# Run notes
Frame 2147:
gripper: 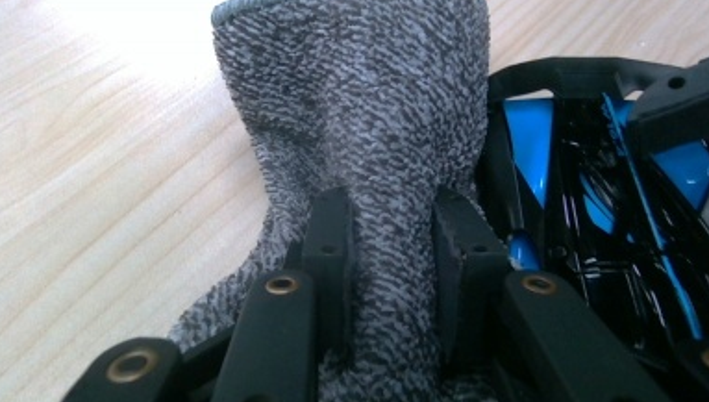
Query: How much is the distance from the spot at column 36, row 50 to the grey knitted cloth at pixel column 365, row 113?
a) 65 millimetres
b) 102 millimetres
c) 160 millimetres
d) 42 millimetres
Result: c
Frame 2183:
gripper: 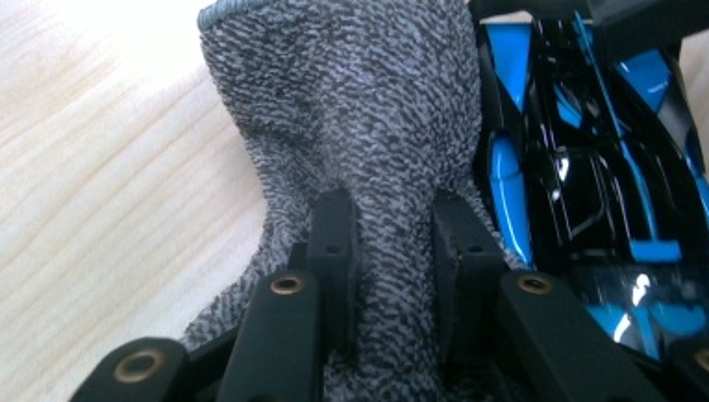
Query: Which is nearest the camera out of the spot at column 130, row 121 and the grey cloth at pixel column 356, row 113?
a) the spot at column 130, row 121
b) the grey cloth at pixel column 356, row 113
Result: b
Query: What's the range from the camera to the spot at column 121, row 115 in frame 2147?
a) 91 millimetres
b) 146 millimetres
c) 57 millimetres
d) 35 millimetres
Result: b
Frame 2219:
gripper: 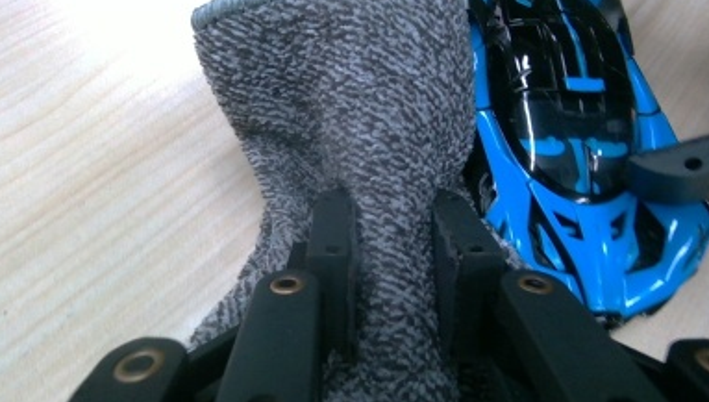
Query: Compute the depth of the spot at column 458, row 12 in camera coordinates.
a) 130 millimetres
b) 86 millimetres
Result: b
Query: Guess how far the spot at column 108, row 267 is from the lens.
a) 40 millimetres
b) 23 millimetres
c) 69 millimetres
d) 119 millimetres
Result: d
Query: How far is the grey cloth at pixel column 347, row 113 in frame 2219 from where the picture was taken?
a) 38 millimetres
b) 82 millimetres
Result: b
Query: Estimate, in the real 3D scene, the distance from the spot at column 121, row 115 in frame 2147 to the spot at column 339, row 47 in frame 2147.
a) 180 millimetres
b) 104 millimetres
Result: b
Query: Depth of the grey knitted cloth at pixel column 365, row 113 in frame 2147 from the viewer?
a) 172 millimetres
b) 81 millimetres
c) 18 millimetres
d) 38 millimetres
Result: b
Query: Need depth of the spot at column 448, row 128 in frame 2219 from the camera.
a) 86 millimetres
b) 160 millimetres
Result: a
